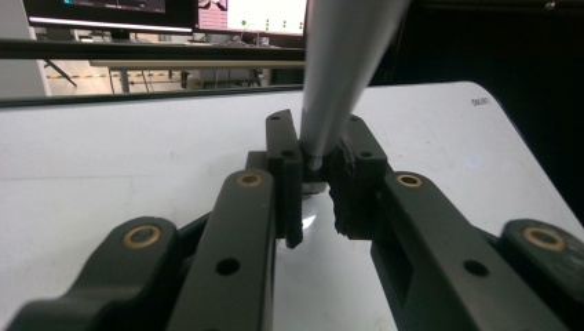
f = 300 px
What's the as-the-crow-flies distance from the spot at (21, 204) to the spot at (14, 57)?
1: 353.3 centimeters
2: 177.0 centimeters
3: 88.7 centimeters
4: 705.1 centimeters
3
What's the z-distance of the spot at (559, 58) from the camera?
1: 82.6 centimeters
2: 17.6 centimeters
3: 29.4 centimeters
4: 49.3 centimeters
1
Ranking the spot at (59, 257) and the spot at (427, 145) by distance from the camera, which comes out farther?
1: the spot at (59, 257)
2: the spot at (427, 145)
2
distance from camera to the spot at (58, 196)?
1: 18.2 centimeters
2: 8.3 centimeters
2
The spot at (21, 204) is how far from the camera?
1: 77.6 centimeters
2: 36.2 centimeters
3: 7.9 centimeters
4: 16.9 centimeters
3
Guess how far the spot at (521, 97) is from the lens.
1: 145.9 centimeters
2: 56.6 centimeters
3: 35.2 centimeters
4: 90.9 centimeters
4
